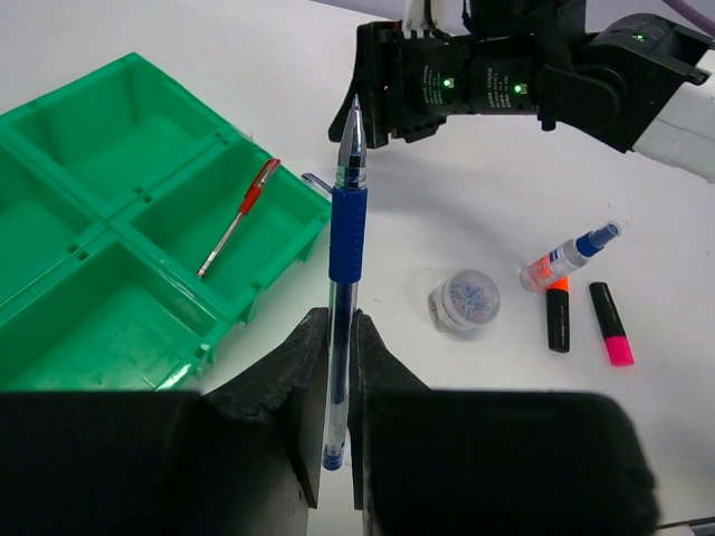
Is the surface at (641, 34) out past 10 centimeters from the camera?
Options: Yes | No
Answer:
Yes
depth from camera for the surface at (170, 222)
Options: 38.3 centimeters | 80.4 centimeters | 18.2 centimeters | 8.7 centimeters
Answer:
38.3 centimeters
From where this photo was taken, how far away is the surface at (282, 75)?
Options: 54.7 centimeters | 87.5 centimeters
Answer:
54.7 centimeters
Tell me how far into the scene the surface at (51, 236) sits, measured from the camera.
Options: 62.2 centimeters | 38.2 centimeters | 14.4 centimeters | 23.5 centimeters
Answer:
38.2 centimeters
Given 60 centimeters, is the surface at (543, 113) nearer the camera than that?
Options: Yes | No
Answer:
Yes
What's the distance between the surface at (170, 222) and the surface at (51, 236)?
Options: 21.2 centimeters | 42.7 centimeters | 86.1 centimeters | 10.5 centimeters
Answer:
10.5 centimeters
